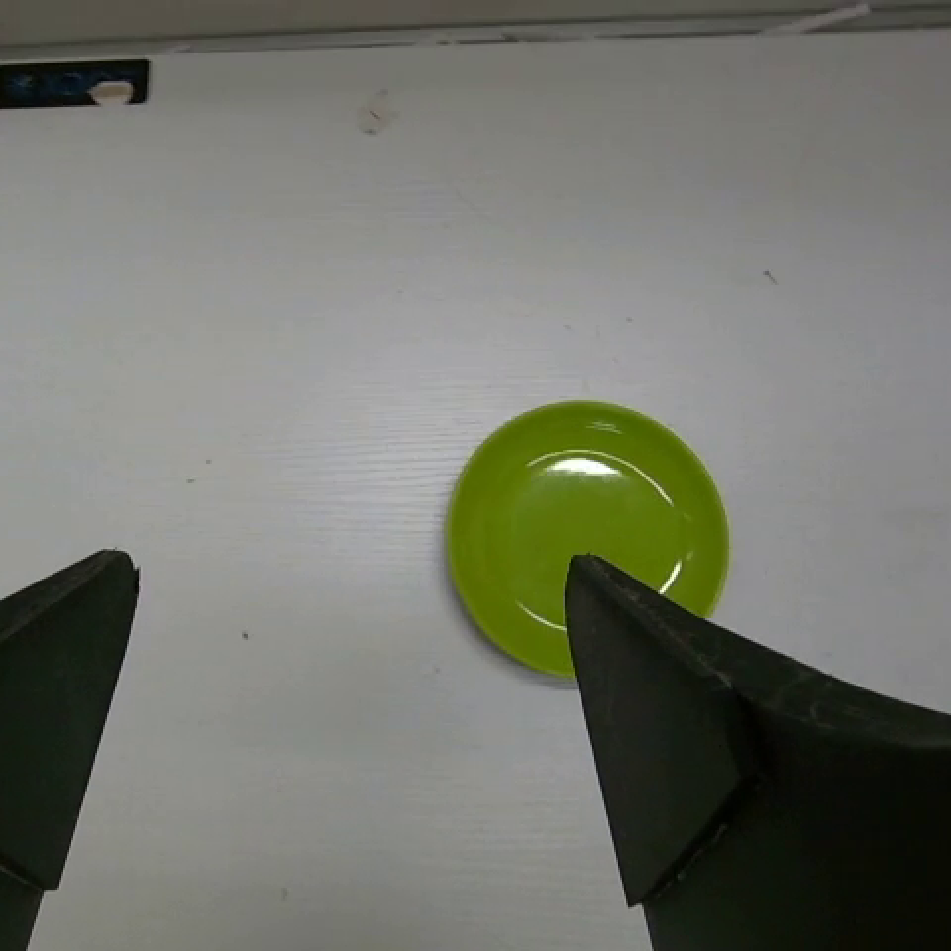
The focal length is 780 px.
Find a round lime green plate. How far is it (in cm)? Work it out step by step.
Pixel: (575, 476)
Opposite edges: (454, 585), (708, 473)
Size in the image = √((708 - 454)² + (585 - 473)²) = 278 px
Real size ≈ 15.3 cm
Depth = focal length · real size / size in the image = 780 · 15.3 / 278 = 42.9 cm
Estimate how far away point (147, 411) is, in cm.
46.9
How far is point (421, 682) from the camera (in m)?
0.428
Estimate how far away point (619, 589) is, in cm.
11.9
